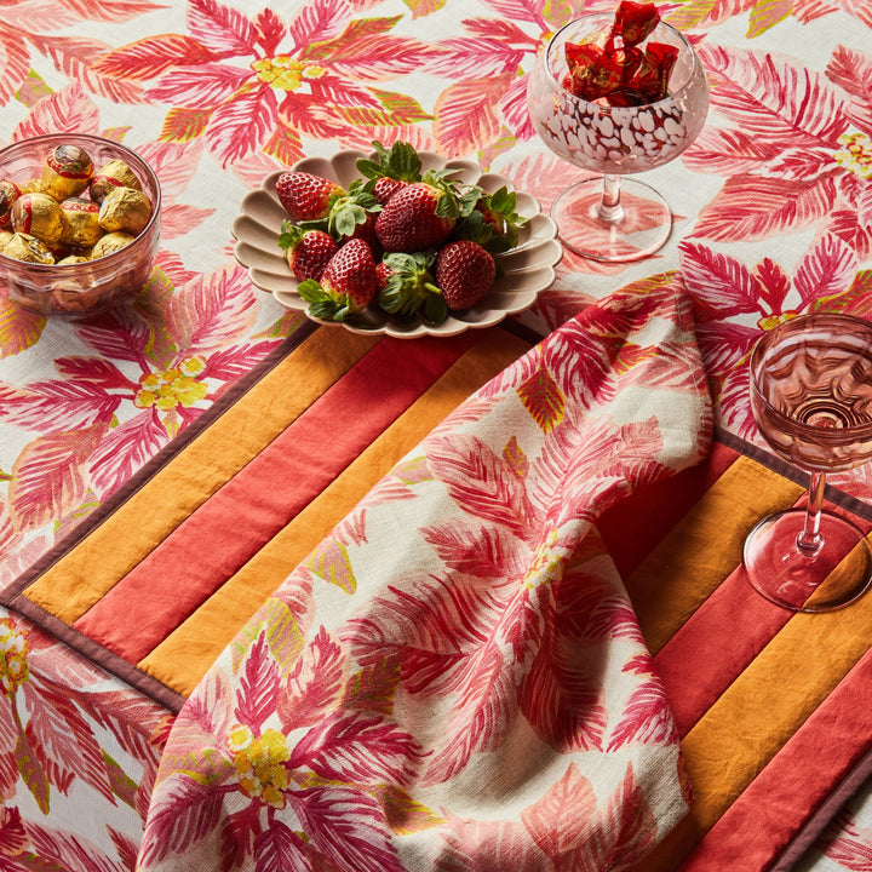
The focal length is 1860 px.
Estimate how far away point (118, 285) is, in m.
0.955
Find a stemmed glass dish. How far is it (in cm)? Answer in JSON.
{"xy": [614, 145], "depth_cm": 93.0}
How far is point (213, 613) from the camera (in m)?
0.851
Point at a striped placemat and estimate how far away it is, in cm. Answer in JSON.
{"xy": [247, 498], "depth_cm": 88.9}
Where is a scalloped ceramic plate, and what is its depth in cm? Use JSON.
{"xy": [344, 170], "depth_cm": 99.8}
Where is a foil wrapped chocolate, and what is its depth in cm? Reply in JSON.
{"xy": [66, 172], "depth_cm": 96.3}
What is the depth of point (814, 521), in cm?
84.8
